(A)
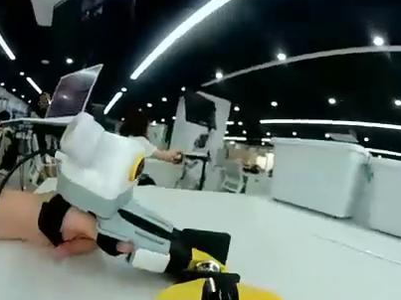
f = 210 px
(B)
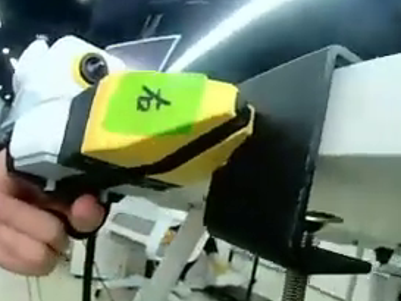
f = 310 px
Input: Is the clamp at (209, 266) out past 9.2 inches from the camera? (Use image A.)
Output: no
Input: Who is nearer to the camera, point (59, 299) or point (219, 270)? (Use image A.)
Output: point (59, 299)
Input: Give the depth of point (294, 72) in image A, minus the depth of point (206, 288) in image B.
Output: 67.3 inches
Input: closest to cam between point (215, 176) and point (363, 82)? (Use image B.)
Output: point (363, 82)
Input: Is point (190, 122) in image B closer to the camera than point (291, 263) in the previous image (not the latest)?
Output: yes
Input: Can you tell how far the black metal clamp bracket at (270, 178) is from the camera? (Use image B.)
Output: 3.0 inches
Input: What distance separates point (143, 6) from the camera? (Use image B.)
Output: 38.7 inches
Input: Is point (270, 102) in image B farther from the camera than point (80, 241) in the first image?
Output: no
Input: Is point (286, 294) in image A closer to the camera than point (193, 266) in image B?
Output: yes
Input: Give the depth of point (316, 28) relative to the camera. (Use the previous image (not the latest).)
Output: 91.1 inches
